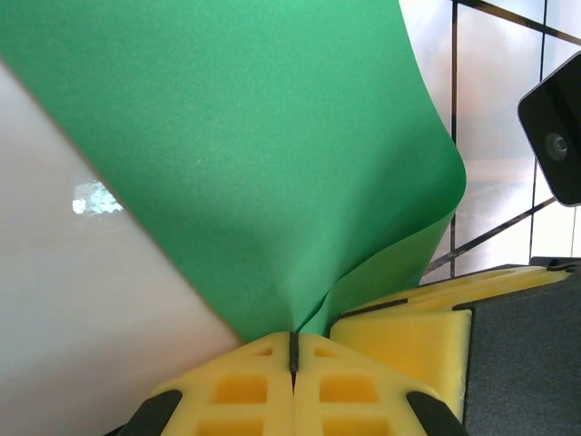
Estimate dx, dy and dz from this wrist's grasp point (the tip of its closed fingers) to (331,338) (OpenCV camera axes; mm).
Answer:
(11, -1, 8)

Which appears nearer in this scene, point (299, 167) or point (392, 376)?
point (392, 376)

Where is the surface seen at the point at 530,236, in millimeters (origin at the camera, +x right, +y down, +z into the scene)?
(147, 10, 216)

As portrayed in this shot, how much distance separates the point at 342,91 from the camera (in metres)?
0.098

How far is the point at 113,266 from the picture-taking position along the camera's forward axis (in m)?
0.066

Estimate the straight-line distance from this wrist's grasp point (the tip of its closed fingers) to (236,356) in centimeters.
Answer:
2.1

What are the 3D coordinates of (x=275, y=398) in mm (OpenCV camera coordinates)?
(-2, 31, 62)

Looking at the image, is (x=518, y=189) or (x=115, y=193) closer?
(x=115, y=193)

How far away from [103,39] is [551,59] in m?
0.241

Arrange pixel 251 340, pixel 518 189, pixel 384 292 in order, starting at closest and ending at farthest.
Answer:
pixel 251 340 → pixel 384 292 → pixel 518 189

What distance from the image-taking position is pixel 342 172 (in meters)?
0.102

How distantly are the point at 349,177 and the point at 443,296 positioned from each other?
0.136 feet

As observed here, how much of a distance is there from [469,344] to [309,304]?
0.133 ft

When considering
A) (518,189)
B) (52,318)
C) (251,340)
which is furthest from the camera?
(518,189)

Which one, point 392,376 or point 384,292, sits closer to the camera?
point 392,376

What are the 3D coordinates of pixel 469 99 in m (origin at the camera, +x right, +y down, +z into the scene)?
(0.075, -0.050, 0.147)

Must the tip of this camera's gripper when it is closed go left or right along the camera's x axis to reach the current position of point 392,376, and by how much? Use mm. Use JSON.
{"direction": "right", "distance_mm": 19}

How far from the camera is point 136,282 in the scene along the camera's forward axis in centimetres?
6.9

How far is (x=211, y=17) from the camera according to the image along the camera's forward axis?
0.073 meters

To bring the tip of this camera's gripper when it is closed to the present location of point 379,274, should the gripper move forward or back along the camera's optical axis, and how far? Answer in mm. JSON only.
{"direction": "forward", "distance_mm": 20}

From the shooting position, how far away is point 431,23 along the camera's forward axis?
12.3cm

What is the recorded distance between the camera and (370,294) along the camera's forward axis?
113 millimetres

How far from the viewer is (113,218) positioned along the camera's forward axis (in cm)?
6.5

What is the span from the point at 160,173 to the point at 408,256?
0.276ft

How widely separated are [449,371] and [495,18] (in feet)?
0.502

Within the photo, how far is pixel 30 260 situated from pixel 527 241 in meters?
0.244

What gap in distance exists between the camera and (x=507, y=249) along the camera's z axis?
193 millimetres
